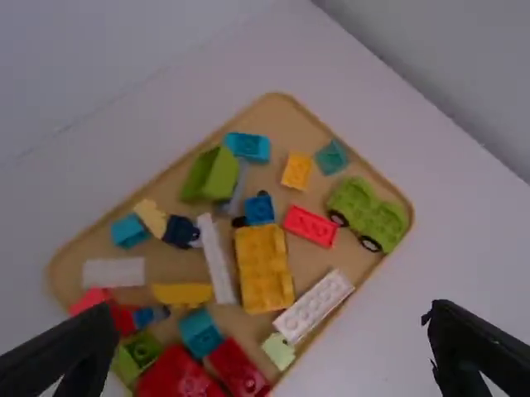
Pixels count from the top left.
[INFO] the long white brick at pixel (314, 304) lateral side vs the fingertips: Right
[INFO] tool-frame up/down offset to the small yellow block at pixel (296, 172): Down: 7.3 cm
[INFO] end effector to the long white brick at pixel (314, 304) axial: 20.4 cm
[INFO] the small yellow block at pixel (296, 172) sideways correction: Right: 3.0 cm
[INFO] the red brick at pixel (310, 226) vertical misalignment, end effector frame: Down: 12.8 cm
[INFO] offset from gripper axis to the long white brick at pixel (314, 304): Right: 4.7 cm and down: 19.1 cm
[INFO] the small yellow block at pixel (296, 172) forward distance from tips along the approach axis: 31.0 cm
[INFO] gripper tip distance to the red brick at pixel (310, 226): 30.3 cm
